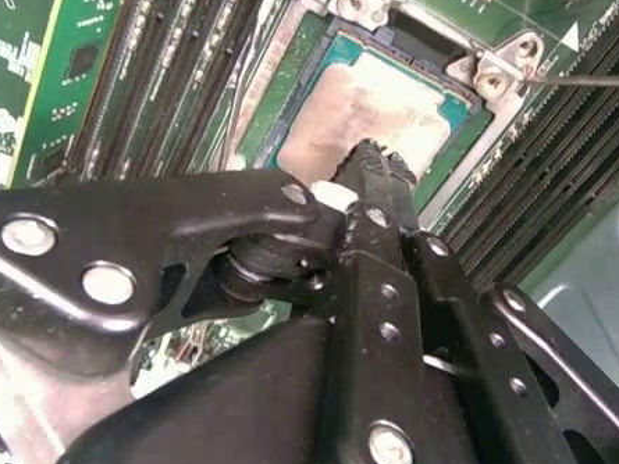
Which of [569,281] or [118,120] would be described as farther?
[569,281]

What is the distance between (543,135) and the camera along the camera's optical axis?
0.17 m

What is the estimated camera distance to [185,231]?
0.09 meters

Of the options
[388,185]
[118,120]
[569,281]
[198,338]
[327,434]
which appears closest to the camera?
[327,434]

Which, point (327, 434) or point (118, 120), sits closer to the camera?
point (327, 434)

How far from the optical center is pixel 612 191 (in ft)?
0.60

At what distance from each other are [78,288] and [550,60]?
0.474 ft

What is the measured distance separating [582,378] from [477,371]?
31 millimetres

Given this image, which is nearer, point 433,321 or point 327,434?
point 327,434

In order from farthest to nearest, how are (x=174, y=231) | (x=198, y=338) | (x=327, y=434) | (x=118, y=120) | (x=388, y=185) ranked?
(x=198, y=338) → (x=118, y=120) → (x=388, y=185) → (x=174, y=231) → (x=327, y=434)

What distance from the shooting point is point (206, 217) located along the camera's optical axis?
0.09 m

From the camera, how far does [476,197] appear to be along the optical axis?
183 mm

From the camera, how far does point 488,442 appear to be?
7.6 cm

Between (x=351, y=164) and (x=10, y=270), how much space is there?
10.5 cm

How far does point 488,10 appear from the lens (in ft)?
0.49

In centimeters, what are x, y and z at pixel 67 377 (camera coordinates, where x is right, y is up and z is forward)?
(-2.9, -1.7, 6.7)

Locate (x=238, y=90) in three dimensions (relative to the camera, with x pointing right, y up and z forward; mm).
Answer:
(-21, 42, 165)

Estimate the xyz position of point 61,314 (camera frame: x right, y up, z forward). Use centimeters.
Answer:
(-2.8, -0.9, 6.4)

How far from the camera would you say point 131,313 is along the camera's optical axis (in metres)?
0.07

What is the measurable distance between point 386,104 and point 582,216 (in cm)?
8.4

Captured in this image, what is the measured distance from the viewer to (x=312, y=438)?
0.07m

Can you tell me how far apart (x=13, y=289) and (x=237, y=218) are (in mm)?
40
